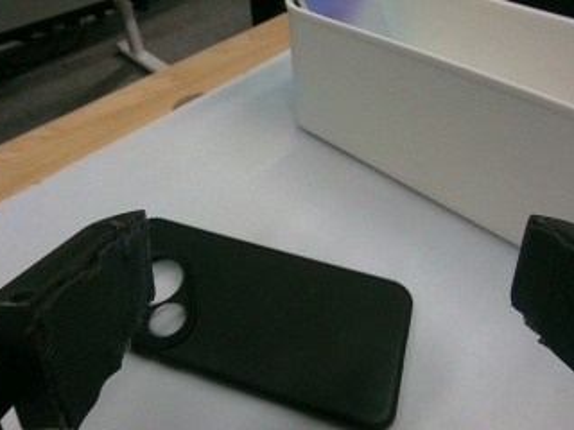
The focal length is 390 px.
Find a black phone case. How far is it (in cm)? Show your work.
Pixel: (275, 326)
Edge pixels: (171, 299), (403, 362)
Apparent size = √((403 − 171)² + (362 − 299)²) = 240 px
True size ≈ 11.8 cm
Depth = focal length × true size ÷ apparent size = 390 × 11.8 ÷ 240 = 19.2 cm
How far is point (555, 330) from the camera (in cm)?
8.2
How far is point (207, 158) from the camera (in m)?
0.286
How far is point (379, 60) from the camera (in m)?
0.215
